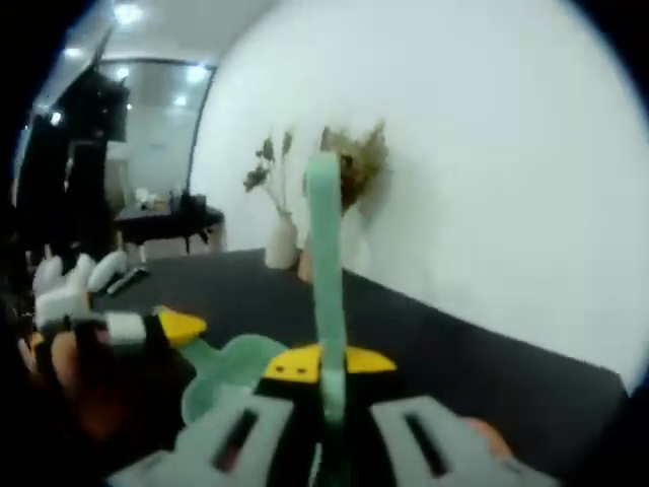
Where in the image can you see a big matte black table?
[477, 369]

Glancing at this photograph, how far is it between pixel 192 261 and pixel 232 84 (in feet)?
4.587

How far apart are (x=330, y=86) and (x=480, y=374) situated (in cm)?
80.3

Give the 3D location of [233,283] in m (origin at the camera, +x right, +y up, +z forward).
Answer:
(-0.197, -0.077, 0.386)

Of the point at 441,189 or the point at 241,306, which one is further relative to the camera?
the point at 441,189

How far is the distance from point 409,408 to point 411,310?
1.203 feet

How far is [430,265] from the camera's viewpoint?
1.385ft

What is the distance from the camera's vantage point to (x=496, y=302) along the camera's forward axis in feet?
1.066

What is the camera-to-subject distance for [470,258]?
0.363 metres

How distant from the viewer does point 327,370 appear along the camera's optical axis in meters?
0.089

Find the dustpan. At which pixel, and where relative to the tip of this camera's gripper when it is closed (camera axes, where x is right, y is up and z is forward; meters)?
(232, 369), offset (-0.106, -0.063, 0.032)

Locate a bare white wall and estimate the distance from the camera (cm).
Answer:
(487,171), 31.8 cm

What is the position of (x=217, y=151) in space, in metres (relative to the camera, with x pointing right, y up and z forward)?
(-0.776, 0.625, 1.178)

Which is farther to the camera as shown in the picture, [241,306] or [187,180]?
[187,180]

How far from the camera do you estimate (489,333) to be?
315mm

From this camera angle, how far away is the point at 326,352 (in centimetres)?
8.7

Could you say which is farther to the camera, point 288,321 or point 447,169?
point 447,169

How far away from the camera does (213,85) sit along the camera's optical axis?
4.614 feet

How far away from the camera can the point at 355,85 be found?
19.17 inches

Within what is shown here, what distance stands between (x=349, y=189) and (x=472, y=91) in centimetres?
36.5
